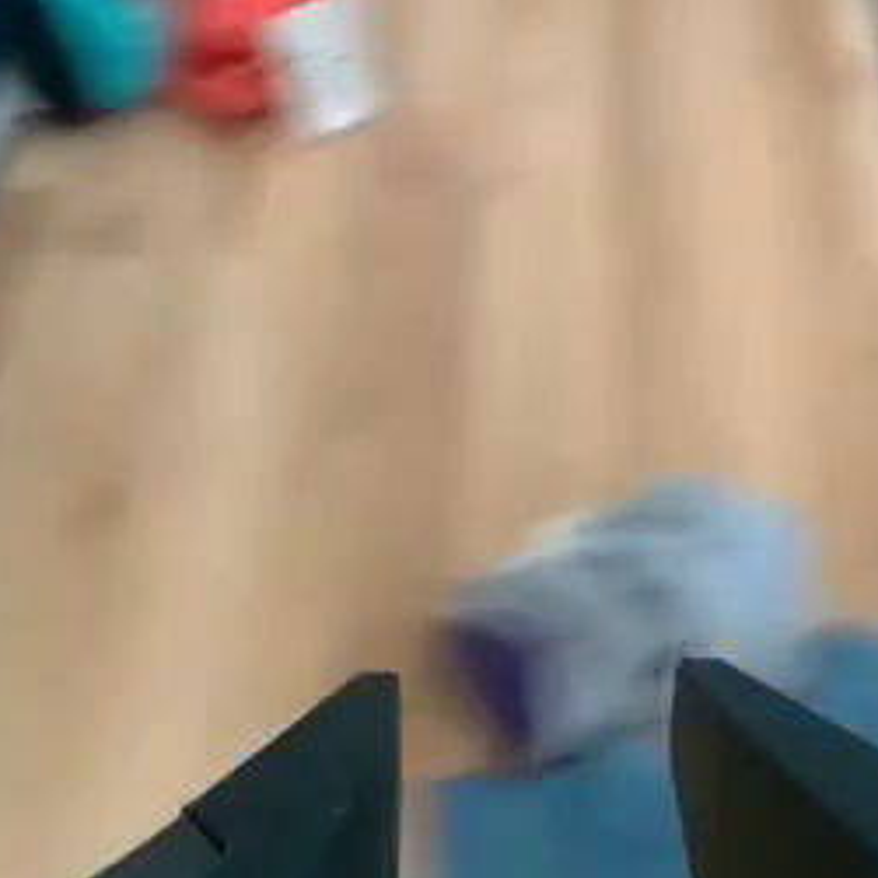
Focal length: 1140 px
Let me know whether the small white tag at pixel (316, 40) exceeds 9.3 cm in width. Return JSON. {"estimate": false}
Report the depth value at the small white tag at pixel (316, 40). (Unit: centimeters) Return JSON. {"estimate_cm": 46.0}
